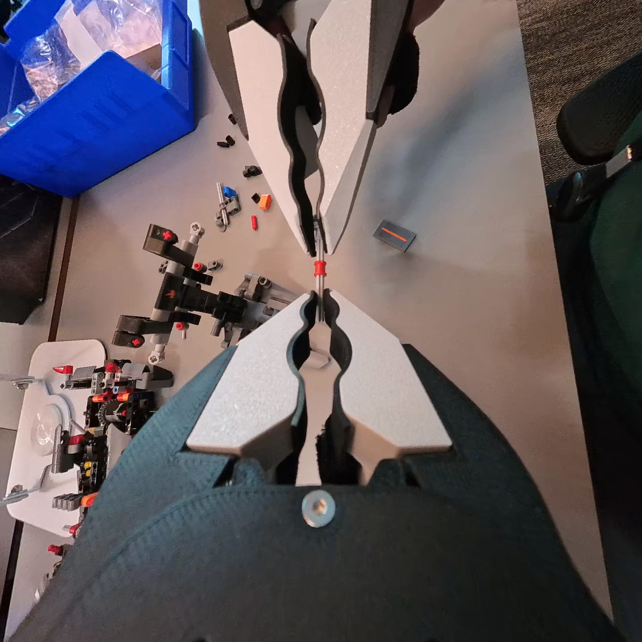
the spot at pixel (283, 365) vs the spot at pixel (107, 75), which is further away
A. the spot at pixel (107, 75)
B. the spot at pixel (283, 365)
A
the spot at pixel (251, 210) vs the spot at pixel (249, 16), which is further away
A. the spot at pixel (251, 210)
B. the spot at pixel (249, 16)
A
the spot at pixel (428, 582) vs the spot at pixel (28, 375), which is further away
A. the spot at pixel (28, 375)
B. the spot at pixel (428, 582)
A
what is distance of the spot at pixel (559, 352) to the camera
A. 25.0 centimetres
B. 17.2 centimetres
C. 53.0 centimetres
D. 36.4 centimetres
B
